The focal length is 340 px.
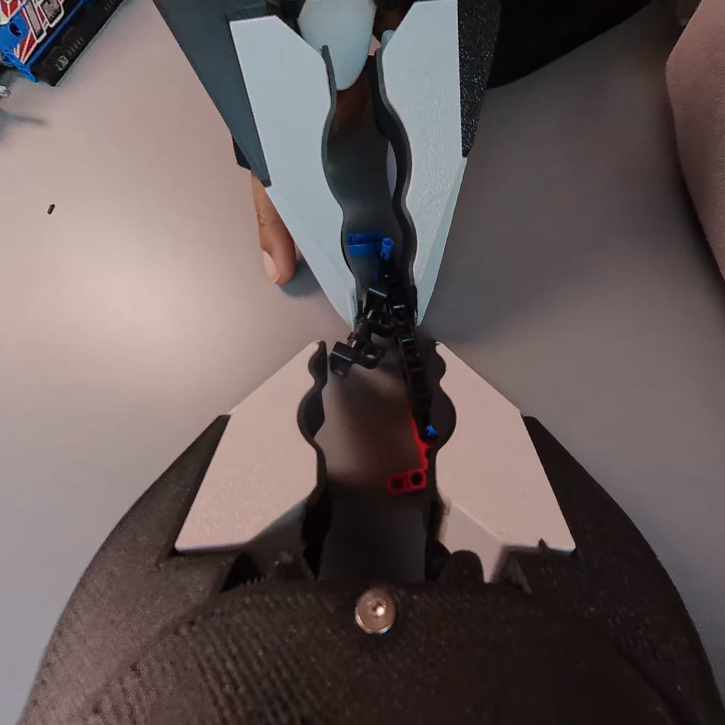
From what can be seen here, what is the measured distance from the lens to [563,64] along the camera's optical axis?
20.4 cm

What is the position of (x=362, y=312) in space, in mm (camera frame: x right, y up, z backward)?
(1, 20, -143)

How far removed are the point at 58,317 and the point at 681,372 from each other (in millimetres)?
292

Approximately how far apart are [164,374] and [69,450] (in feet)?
0.165

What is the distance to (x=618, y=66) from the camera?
7.88 inches

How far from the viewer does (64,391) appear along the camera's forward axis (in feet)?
0.537

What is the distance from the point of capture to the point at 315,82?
10.9 cm

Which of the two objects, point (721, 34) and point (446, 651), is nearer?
point (446, 651)

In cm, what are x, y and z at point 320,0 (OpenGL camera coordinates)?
(-1.2, 11.4, -11.4)

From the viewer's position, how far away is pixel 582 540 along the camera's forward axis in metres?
0.060

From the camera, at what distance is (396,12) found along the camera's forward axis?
0.119m

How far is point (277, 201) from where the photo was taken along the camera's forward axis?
11.9cm

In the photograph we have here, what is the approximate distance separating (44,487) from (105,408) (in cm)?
3.9

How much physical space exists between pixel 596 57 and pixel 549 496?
0.878ft

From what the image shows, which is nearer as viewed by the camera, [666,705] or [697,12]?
[666,705]

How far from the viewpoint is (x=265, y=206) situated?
150 mm

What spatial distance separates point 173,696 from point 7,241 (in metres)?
0.248

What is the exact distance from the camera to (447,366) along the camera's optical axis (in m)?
0.113

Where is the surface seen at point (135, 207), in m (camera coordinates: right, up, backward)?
(-0.122, 0.083, -0.195)

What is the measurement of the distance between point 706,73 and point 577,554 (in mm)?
215
